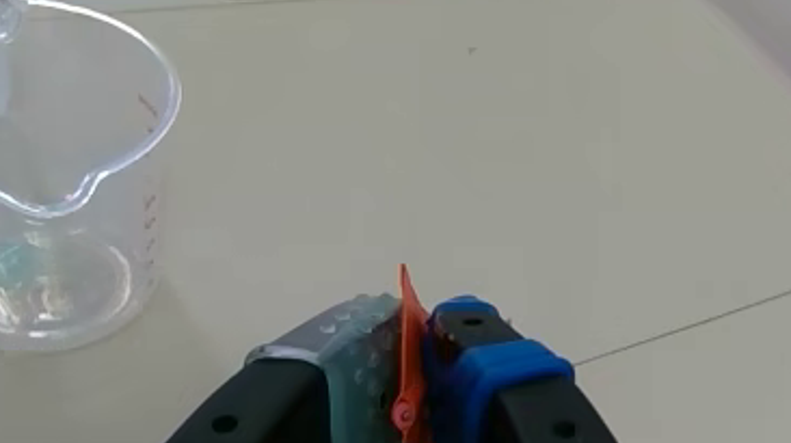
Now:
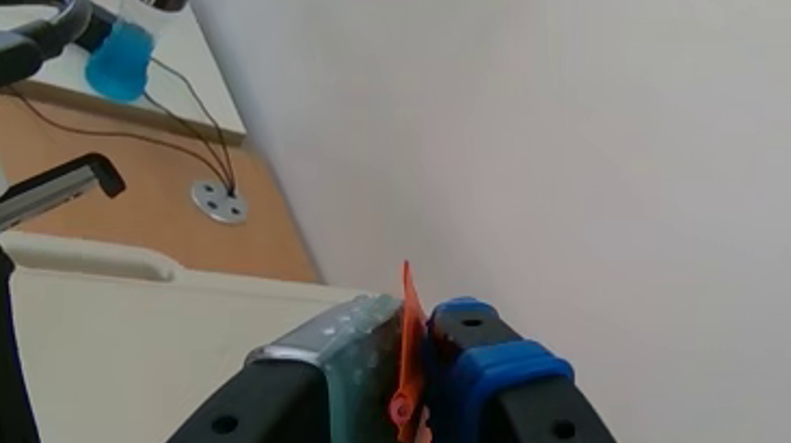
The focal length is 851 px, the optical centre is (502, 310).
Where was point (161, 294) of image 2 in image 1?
[383, 3]
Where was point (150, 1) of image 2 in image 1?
out of view
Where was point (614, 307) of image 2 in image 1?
out of view
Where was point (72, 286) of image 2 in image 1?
[286, 10]
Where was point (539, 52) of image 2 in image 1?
out of view
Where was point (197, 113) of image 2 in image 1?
out of view
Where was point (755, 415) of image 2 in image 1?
out of view
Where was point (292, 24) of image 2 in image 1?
out of view
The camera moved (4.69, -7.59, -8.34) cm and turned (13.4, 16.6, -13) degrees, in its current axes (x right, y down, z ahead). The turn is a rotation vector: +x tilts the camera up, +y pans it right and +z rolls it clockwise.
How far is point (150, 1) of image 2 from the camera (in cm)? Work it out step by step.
In image 1: out of view, so can't triangulate
Estimated depth ≈ 93.5 cm
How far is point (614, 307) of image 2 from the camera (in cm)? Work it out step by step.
In image 1: out of view, so can't triangulate
Estimated depth ≈ 74.8 cm
